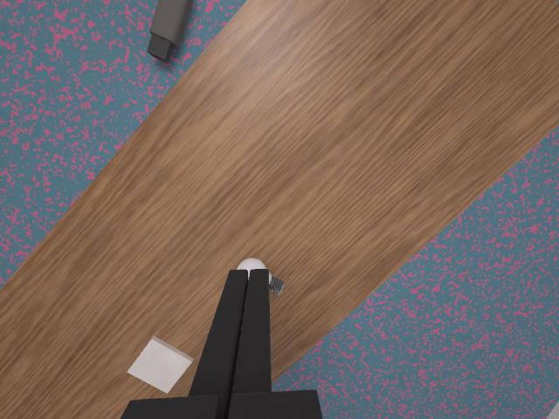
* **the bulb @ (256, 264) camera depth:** 8.0 inches.
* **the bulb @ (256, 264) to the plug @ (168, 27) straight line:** 7.6 inches.
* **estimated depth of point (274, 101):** 7.7 inches.
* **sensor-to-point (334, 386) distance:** 10.1 inches.
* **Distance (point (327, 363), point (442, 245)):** 6.7 inches.
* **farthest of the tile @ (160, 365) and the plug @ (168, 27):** The tile.
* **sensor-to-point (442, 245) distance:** 9.0 inches.
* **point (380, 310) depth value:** 9.5 inches.
